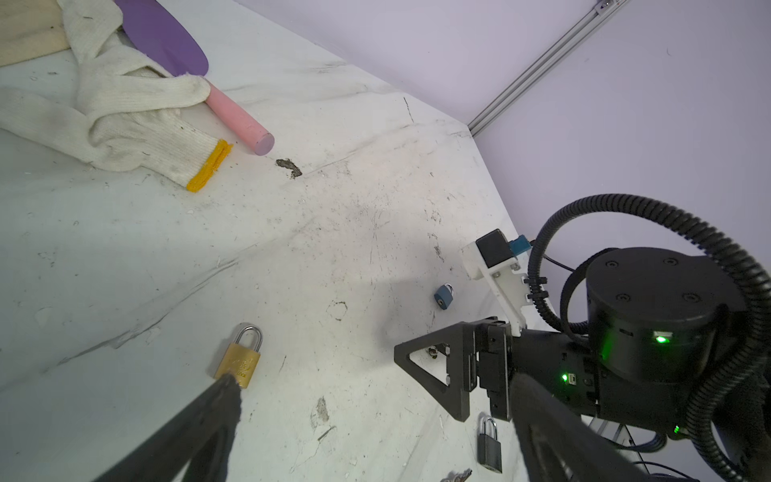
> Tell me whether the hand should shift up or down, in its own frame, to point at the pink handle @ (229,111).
up
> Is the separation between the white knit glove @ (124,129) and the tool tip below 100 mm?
no
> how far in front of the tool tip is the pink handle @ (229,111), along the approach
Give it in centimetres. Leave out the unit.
24.5
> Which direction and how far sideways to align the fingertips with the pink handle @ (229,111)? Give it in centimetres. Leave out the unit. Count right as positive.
-15.0
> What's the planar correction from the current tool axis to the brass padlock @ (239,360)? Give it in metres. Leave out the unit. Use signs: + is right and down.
-0.104, 0.083
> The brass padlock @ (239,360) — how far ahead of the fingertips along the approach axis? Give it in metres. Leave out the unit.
0.085
